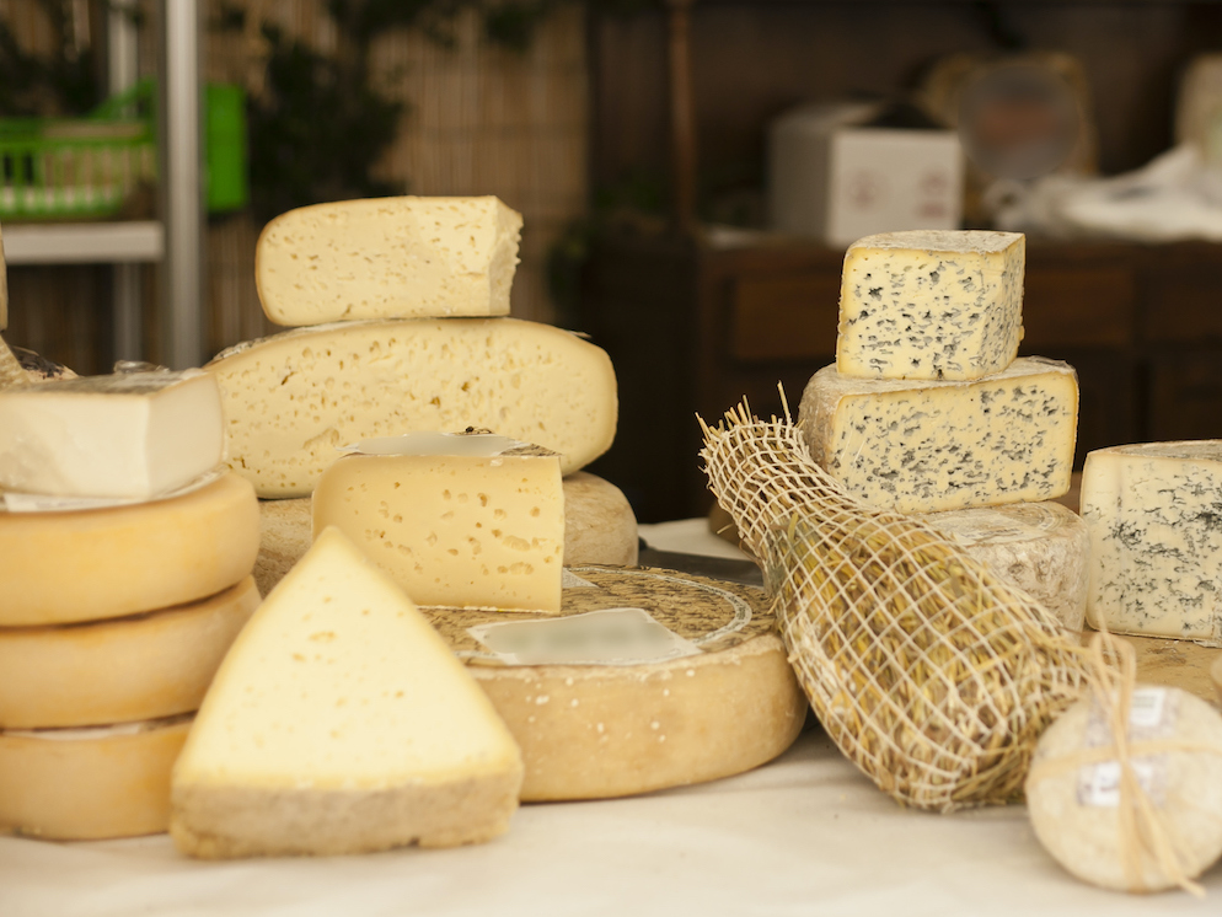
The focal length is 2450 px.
0.1 m: is the triangular cheese wedge located at (341, 728) wider than that? Reply YES or NO.
YES.
Along its longest axis, how long is the white rind cheese located at (407, 392)?
At full length, the white rind cheese located at (407, 392) measures close to 0.25 m.
How long do you think the blue cheese block located at (944, 436) is?
At full length, the blue cheese block located at (944, 436) measures close to 0.16 m.
